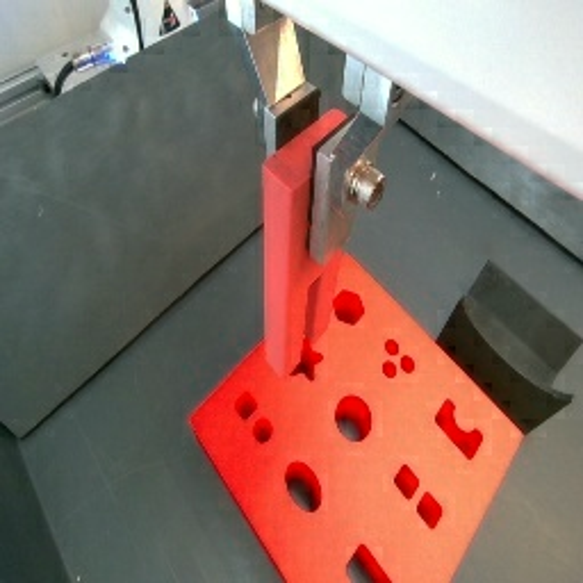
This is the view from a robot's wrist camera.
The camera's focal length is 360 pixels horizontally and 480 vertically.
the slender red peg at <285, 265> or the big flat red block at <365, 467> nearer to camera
slender red peg

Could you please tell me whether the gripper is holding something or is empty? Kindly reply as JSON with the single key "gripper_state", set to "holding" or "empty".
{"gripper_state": "holding"}

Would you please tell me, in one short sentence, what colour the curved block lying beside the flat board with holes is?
The curved block is dark grey to black.

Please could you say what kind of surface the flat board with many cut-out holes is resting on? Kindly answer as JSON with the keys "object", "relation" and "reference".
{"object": "flat board with cut-out holes", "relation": "on", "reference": "grey floor surface"}

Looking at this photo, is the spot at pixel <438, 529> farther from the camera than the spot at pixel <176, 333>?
No.

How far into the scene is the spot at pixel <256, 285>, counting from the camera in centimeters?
46.8

